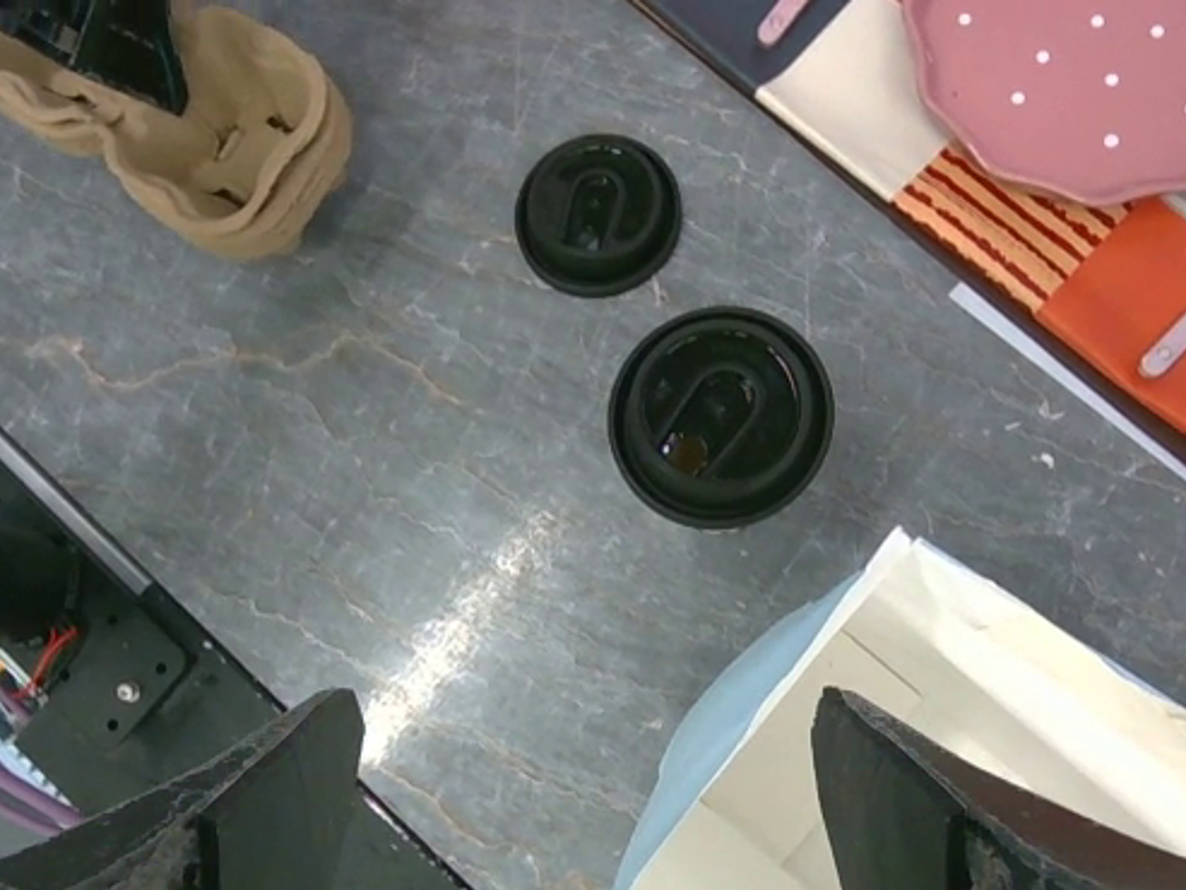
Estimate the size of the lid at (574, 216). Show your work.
Real span ≈ 8.7 cm
Edge pixels: (516, 216), (679, 216)
Span in the image = 679 - 516 = 163 px
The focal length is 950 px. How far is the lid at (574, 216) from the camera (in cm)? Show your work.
Distance = focal length * real span / span in the image = 950 * 8.7 / 163 = 50.7 cm
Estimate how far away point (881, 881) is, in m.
0.11
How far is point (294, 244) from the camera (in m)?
0.53
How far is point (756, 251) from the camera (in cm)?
49.3
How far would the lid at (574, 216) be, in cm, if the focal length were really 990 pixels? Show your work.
Distance = focal length * real span / span in the image = 990 * 8.7 / 163 = 52.8 cm
